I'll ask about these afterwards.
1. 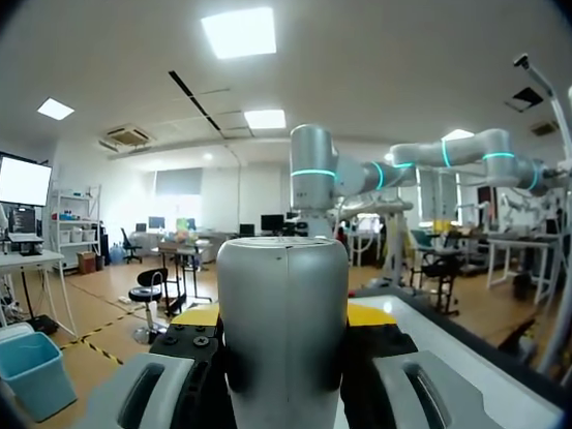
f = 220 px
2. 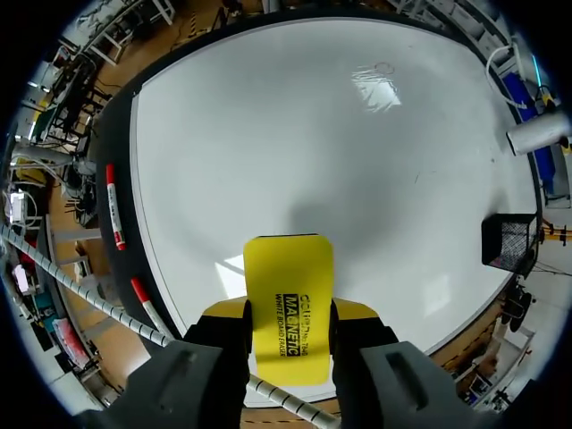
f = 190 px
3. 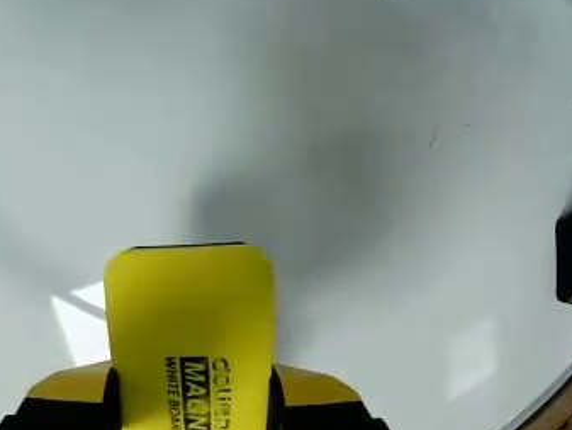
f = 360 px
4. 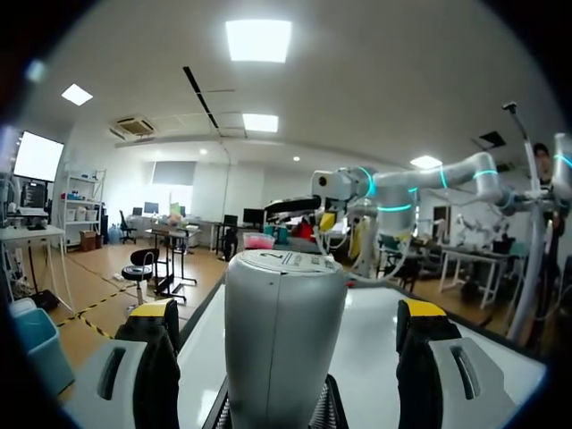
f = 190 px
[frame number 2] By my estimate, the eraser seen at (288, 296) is 0.3 feet from the camera.
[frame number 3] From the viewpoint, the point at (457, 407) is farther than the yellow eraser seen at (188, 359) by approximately 0.4 feet.
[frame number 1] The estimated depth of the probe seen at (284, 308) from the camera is 0.2 feet.
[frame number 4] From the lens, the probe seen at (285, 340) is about 0.2 feet away.
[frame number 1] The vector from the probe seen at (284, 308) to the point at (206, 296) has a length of 9.9 feet.
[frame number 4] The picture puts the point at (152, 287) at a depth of 5.7 feet.
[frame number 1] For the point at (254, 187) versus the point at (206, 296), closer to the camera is the point at (206, 296).
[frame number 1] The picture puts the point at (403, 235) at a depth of 7.1 feet.
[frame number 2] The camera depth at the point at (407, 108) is 0.6 feet.
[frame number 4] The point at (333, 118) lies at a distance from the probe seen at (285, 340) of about 10.3 feet.
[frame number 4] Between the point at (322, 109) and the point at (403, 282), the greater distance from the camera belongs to the point at (322, 109).
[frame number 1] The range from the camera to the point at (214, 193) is 16.0 feet.
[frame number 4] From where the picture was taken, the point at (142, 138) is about 10.3 feet away.
